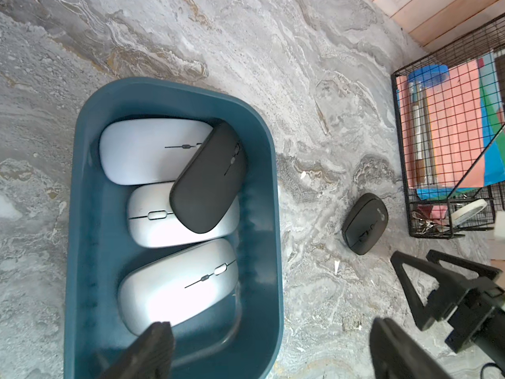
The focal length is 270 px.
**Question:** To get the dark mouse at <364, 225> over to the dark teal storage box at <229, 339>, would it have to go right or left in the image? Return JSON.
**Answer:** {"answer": "left"}

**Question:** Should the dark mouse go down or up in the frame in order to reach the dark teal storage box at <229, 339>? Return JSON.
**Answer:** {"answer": "down"}

